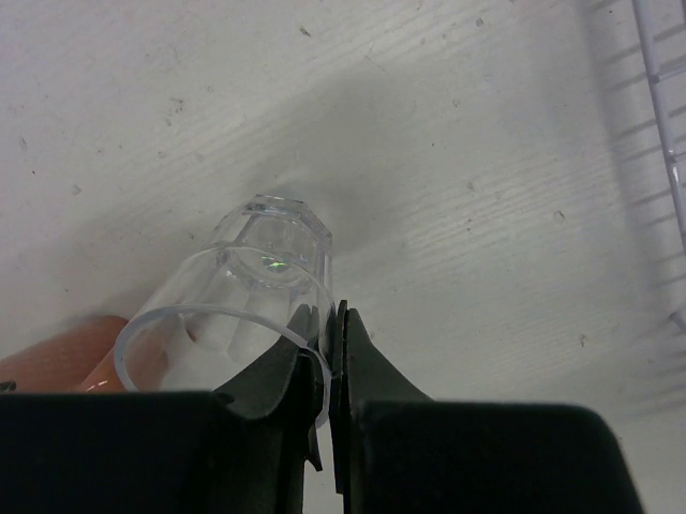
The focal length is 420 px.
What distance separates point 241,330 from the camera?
0.147m

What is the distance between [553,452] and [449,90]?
155 mm

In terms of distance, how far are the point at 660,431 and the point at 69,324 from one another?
12.56 inches

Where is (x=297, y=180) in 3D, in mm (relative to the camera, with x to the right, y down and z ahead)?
(-23, -35, 181)

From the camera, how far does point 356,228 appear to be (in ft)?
0.615

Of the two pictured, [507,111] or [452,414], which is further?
[507,111]

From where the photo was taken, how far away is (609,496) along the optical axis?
0.105 ft

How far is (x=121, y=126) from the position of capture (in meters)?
0.177

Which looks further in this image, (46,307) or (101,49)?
(46,307)

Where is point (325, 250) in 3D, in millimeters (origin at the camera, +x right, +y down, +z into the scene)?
(-10, -4, 179)

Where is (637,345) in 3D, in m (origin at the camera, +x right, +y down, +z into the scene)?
(0.140, 0.042, 0.202)

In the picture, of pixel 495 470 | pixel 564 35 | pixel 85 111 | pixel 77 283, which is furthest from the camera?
pixel 77 283

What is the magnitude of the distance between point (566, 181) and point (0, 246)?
265 millimetres

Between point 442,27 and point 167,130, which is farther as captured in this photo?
point 167,130

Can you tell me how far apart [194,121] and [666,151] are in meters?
0.193

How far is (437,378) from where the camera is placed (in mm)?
216

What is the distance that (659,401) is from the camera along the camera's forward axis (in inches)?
8.39

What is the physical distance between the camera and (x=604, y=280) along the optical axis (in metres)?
0.190

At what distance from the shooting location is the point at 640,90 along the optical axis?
0.159m

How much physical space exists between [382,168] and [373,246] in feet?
0.116

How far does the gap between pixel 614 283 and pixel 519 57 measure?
11.0 centimetres

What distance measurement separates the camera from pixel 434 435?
0.036 m

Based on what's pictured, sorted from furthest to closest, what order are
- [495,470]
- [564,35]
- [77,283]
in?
[77,283], [564,35], [495,470]
